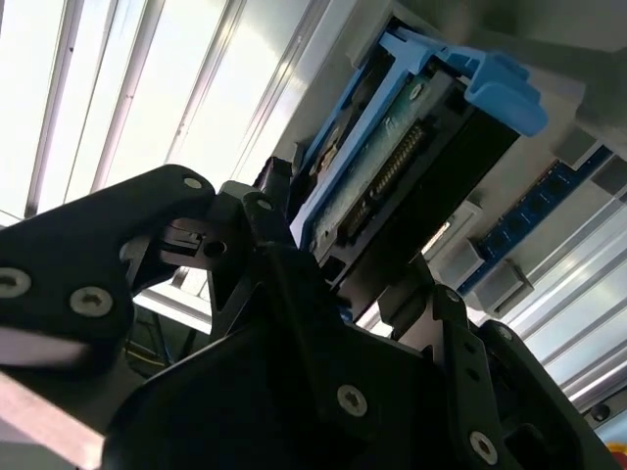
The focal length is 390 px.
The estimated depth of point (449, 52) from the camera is 10.1 cm.
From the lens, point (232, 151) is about 25.9 cm away.
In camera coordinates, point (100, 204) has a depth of 8.2 cm.
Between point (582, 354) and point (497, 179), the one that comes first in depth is point (497, 179).
